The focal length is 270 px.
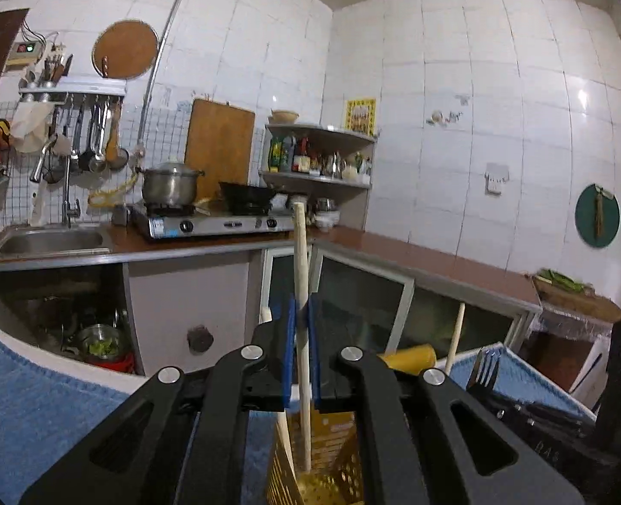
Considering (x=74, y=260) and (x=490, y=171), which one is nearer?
(x=74, y=260)

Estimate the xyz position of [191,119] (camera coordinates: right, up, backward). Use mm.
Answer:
(-643, 718, -1210)

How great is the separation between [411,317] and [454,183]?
84.3 cm

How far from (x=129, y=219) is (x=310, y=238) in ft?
2.973

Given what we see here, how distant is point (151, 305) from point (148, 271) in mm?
137

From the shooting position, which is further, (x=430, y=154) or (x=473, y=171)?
(x=430, y=154)

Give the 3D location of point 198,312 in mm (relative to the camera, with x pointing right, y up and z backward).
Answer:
(-466, -255, -1025)

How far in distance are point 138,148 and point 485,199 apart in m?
1.848

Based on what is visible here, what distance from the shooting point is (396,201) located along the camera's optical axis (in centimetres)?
162.8

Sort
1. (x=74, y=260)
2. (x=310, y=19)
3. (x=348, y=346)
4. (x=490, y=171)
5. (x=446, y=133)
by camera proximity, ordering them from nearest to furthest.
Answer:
(x=348, y=346)
(x=74, y=260)
(x=490, y=171)
(x=446, y=133)
(x=310, y=19)

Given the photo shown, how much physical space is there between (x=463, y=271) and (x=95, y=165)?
171.7 centimetres

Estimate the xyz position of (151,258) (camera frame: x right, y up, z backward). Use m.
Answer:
(-0.512, -0.026, -0.747)

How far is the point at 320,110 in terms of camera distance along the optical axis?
6.323 ft

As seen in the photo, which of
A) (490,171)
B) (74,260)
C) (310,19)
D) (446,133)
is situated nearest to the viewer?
(74,260)

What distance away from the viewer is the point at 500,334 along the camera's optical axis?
2.630ft

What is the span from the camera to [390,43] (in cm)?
142.8

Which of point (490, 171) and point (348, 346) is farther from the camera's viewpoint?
point (490, 171)

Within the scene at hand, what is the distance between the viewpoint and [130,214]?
101.2cm

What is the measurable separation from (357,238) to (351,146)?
2.204 feet

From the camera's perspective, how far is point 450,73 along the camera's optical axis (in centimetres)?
122.2

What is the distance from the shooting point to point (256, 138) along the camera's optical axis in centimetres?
157.8

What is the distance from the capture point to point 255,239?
1.121 m

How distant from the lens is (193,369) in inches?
41.72
